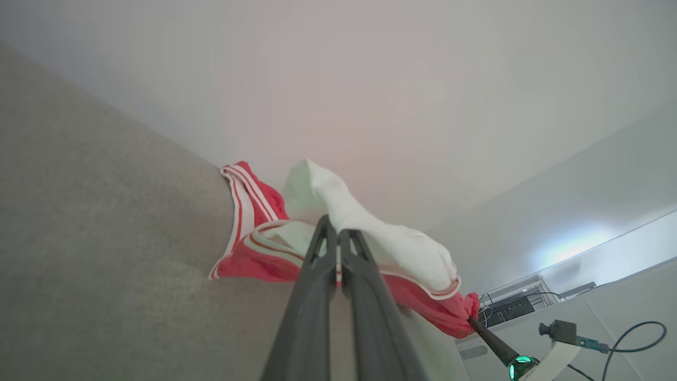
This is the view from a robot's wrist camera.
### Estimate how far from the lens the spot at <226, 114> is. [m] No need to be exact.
0.39 m

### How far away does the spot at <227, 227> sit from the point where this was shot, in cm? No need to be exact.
25 cm

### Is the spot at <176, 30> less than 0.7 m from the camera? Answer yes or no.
yes

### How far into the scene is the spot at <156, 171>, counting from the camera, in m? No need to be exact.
0.23 m

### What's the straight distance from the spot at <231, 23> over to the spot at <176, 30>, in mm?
65 mm

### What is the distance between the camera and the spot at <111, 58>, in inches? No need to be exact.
12 in

